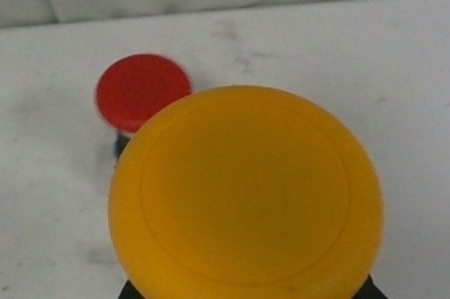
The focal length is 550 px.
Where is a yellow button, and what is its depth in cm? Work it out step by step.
Pixel: (248, 215)
Edge pixels: (110, 212), (382, 212)
Span in pixels = 382 - 110 = 272 px
Actual span ≈ 3.5 cm
Depth = focal length · actual span / span in pixels = 550 · 3.5 / 272 = 7.1 cm
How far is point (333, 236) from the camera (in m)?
0.067
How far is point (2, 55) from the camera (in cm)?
32.6
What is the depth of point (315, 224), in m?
0.067
